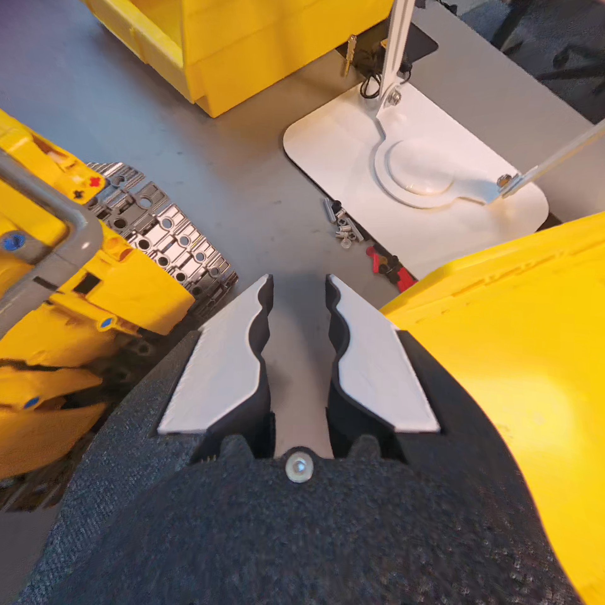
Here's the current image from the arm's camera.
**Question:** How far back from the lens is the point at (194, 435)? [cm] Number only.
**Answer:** 6.1

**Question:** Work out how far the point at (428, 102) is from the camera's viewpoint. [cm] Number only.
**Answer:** 26.7

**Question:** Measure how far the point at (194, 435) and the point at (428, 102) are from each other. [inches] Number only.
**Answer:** 14.0

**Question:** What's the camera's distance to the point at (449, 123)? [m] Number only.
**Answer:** 0.260

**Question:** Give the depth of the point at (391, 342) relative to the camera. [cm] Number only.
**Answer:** 8.8

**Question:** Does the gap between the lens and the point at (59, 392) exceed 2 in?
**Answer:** yes

